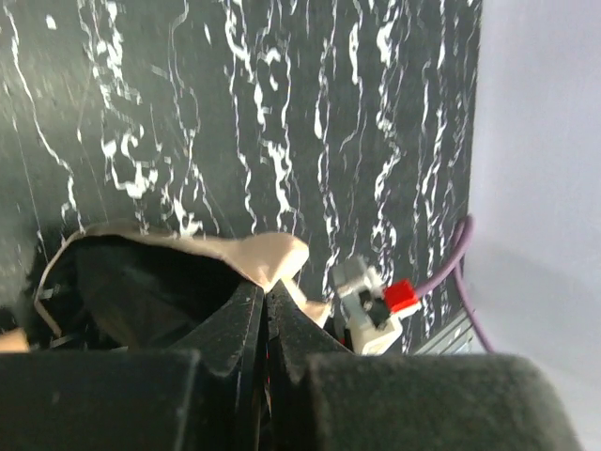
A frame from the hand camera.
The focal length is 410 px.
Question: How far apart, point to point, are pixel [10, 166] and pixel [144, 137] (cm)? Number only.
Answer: 8.0

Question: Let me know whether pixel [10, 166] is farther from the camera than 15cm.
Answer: yes

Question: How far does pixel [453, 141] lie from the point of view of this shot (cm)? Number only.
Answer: 58.2

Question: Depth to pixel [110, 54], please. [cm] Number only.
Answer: 23.6

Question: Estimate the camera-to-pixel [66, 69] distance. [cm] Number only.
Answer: 22.0

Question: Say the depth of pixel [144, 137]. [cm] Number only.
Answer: 26.1

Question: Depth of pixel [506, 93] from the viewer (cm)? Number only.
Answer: 60.8

